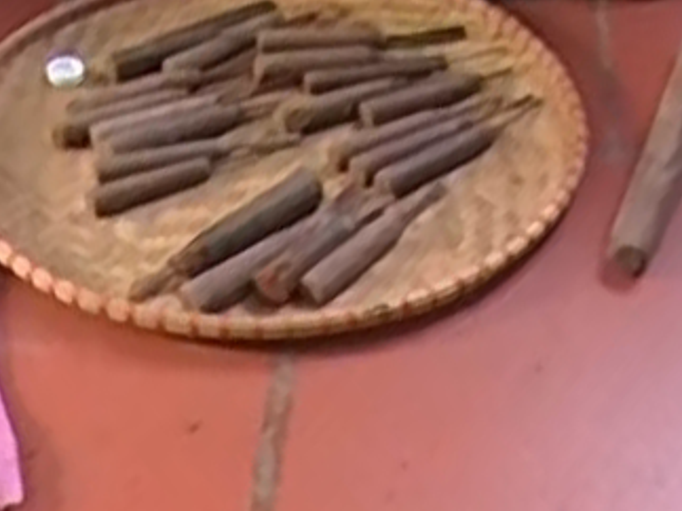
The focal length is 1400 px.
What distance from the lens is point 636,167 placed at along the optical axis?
102.6 cm

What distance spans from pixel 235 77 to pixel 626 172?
0.326 m

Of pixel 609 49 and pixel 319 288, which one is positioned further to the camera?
pixel 609 49

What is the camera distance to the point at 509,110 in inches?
43.83

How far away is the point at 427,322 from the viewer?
0.953 m

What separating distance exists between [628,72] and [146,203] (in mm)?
400

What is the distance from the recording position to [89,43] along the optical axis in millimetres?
1190

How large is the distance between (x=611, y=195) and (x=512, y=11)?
0.236m

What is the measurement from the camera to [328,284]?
0.964 meters

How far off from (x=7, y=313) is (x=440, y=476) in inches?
12.53

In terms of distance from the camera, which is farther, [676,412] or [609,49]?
[609,49]

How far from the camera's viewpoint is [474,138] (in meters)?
1.083

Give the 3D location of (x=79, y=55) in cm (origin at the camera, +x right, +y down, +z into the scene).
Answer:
(-21.6, -16.4, 117.6)

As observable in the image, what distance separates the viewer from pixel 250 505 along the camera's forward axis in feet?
2.769

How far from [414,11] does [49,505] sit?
560mm

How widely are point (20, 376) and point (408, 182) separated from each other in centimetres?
31.4

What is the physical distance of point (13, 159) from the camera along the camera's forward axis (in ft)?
3.574

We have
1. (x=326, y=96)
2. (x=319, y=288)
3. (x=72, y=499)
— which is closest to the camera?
(x=72, y=499)

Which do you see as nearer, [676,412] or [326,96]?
[676,412]

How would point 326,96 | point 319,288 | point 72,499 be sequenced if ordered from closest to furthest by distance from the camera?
point 72,499
point 319,288
point 326,96

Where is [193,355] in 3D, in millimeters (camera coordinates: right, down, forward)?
(-98, 67, 939)

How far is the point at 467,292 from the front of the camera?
3.137 ft

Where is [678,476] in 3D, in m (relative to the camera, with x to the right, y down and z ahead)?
(0.208, 0.136, 0.850)
